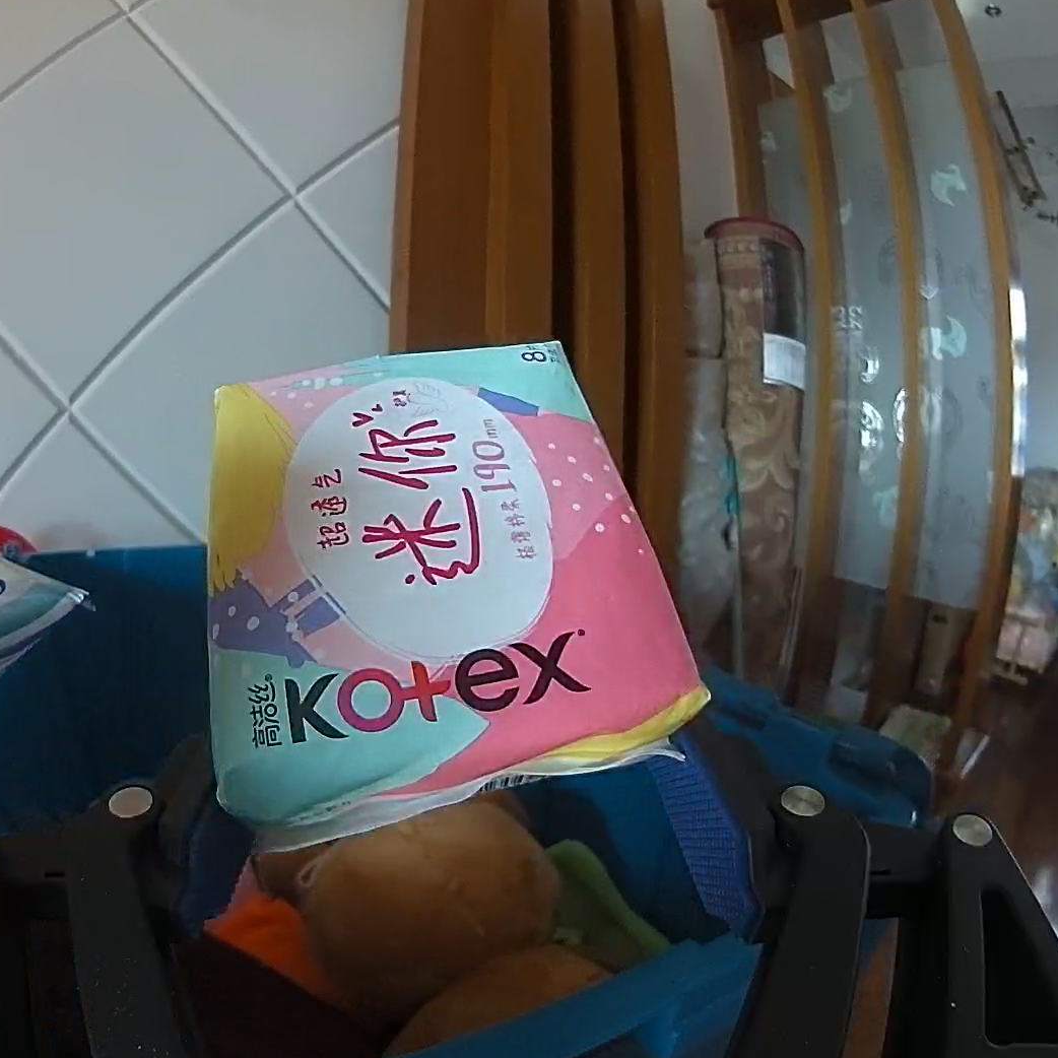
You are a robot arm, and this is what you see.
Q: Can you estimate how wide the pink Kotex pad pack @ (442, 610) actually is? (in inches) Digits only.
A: 2.7
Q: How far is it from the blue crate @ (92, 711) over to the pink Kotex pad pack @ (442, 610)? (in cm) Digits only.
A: 59.2
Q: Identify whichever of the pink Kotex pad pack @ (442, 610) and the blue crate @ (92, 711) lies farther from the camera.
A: blue crate
